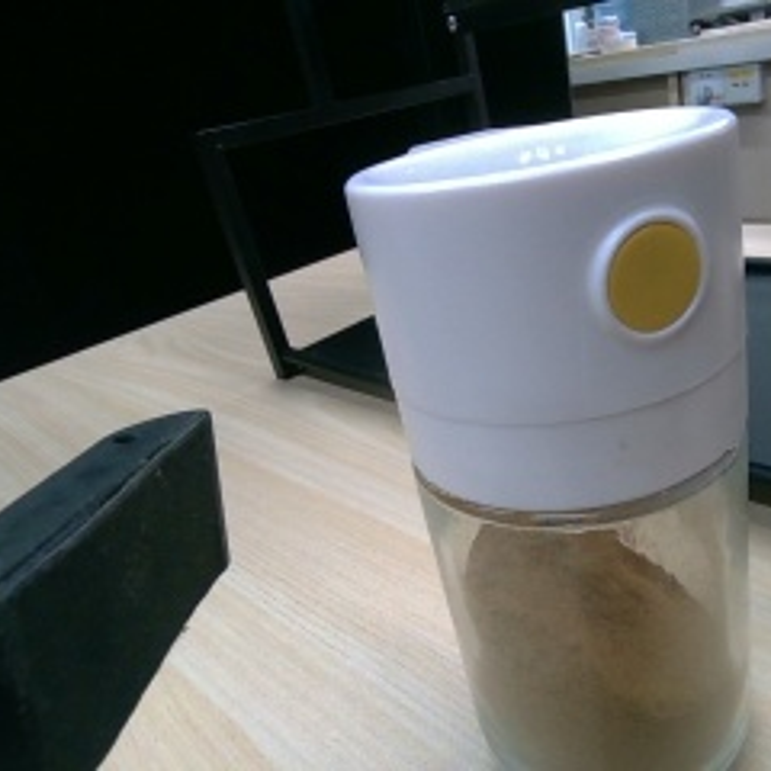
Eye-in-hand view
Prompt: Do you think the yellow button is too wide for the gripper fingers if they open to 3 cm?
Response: No.

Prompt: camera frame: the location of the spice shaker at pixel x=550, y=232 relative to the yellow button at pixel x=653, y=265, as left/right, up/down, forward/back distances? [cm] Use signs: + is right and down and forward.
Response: -1.5, -0.4, -0.4

